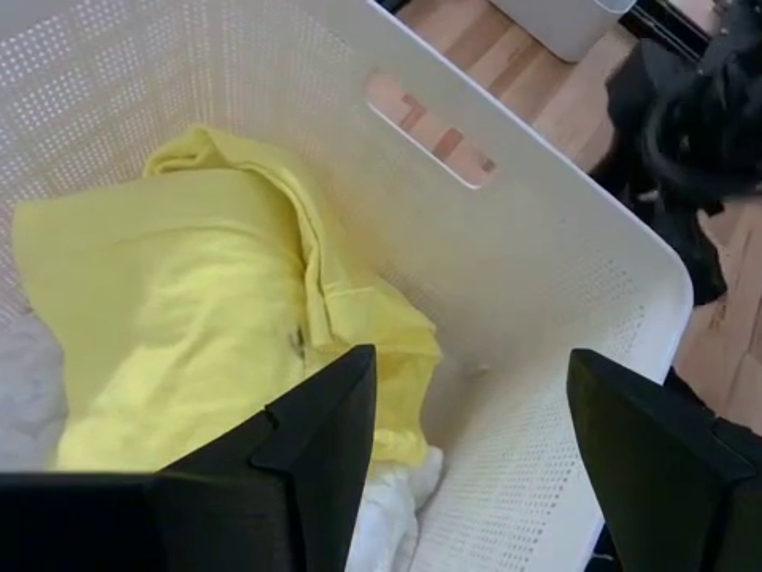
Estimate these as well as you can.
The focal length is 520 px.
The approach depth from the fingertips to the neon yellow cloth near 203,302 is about 12 cm.
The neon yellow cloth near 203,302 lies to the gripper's left.
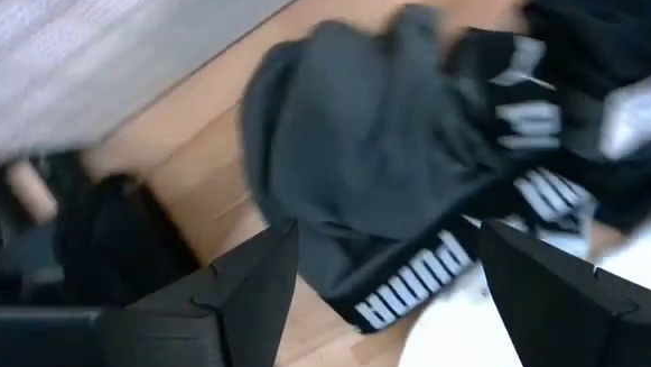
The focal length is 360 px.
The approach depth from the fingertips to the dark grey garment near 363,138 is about 10 cm.
